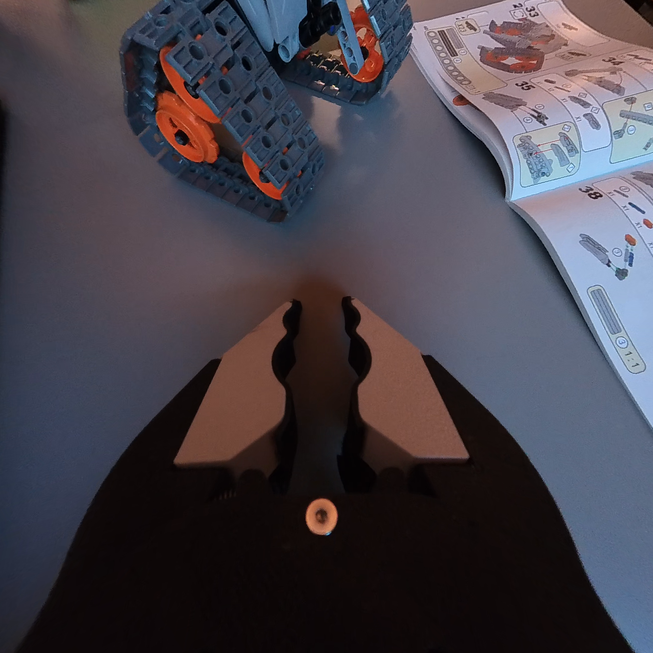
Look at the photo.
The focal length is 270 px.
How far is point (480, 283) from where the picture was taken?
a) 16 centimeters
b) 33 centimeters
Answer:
a) 16 centimeters
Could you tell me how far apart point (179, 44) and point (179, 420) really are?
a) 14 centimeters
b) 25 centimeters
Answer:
a) 14 centimeters
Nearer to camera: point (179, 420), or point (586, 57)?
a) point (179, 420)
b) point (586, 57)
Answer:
a) point (179, 420)
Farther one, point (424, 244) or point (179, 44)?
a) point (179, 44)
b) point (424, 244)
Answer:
b) point (424, 244)
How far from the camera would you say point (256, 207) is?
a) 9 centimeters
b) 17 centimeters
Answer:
b) 17 centimeters
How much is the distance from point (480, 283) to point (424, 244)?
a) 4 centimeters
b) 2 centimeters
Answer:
a) 4 centimeters
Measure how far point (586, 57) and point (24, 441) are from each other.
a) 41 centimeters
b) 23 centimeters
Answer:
a) 41 centimeters
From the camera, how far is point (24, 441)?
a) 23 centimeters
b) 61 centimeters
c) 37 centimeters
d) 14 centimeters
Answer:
d) 14 centimeters
